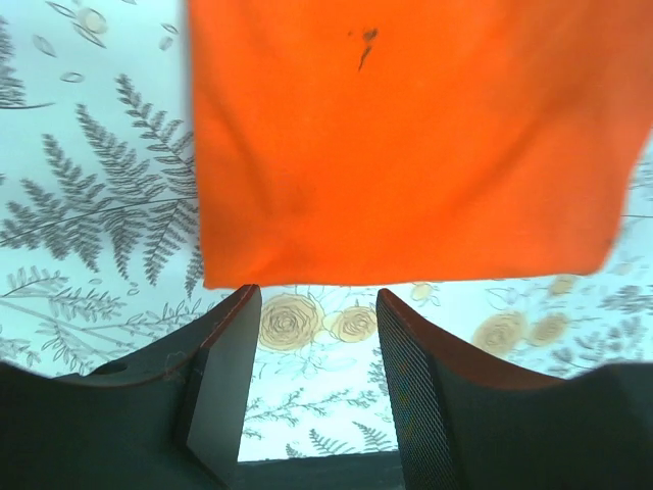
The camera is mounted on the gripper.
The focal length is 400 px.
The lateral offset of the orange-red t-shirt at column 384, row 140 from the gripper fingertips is 29 mm to the right.
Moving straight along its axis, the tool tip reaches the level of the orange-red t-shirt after 66 mm.
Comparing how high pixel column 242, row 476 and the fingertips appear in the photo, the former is lower.
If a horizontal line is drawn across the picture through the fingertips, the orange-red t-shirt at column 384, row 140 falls above it.
